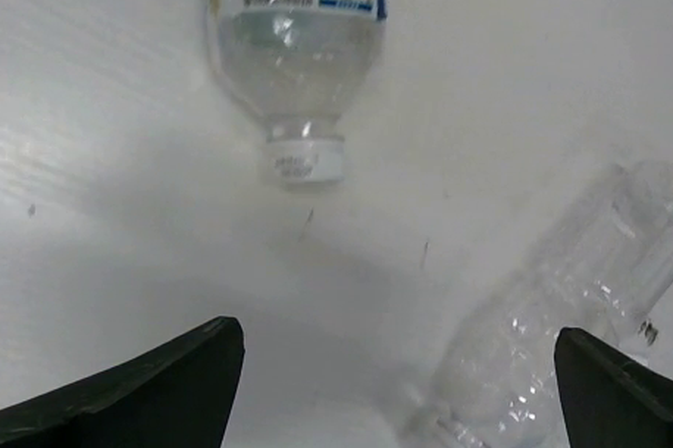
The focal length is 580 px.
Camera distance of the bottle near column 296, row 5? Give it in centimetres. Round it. Roughly 20 cm
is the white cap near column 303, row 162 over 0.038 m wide No
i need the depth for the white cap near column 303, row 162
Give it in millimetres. Roughly 224 mm
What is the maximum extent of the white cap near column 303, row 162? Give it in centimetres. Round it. Roughly 3 cm
